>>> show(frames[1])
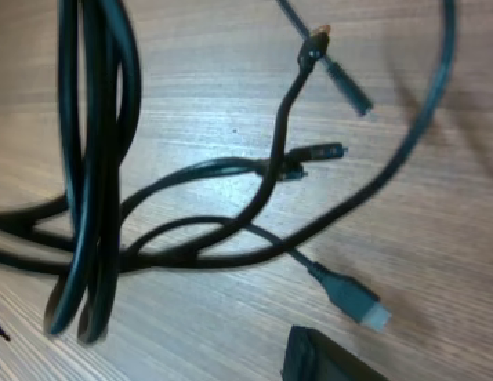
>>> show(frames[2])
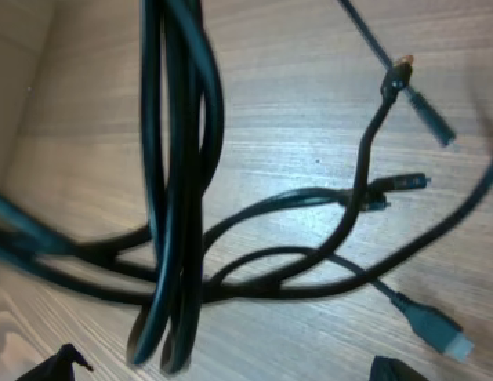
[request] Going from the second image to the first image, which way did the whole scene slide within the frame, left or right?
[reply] left
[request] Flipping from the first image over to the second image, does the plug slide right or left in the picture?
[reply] right
